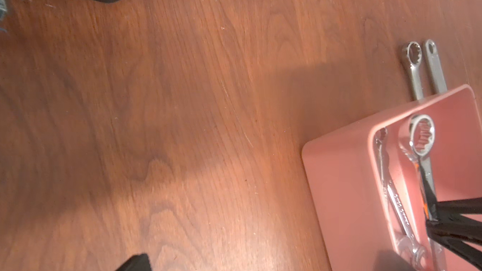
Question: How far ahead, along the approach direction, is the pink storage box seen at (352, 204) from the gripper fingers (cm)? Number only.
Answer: 6.8

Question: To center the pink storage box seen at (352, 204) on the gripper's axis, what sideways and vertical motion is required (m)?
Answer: 0.063 right; 0.043 down

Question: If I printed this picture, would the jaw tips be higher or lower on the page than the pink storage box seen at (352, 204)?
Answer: lower

